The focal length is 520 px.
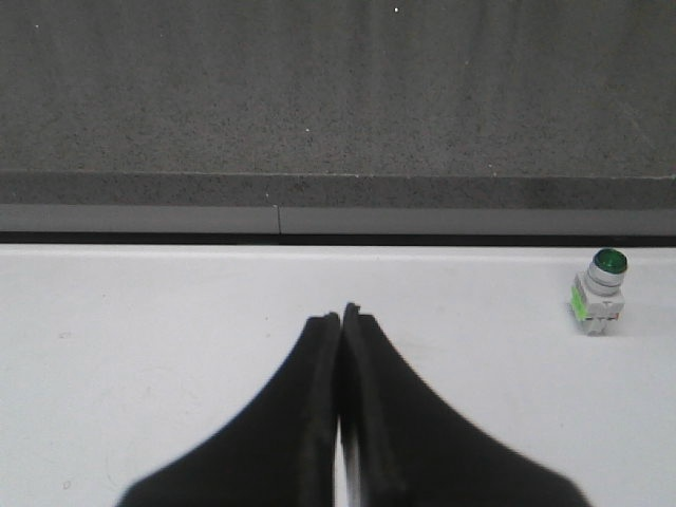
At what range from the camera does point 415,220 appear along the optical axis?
0.54 metres

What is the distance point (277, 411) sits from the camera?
7.8 cm

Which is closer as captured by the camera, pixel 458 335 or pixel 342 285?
pixel 458 335

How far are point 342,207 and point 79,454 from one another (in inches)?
11.96

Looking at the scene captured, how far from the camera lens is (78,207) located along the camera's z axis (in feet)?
1.74

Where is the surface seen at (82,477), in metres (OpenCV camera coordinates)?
(-0.184, 0.178, 0.374)

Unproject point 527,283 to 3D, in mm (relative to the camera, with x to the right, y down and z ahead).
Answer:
(186, 53, 514)

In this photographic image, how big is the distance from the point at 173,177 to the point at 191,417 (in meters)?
0.22

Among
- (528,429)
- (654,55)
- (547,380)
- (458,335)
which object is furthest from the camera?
(654,55)

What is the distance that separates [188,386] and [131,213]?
20.1 cm

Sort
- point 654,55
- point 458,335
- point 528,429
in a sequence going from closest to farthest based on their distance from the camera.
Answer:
point 528,429, point 458,335, point 654,55

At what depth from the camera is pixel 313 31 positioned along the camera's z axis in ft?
2.47

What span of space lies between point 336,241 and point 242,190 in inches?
4.75

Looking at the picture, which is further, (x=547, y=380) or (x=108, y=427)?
(x=547, y=380)

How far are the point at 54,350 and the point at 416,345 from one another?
0.32m

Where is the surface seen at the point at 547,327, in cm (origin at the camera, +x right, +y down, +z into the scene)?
(18.9, 8.9, 47.3)

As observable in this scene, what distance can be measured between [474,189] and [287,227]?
19.5 cm

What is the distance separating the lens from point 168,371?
17.32 inches

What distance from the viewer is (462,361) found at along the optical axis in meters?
0.45

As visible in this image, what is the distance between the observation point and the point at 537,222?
0.53m

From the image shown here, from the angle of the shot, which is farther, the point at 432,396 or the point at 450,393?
the point at 450,393

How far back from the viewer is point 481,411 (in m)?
0.41

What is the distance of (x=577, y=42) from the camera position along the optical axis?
714mm
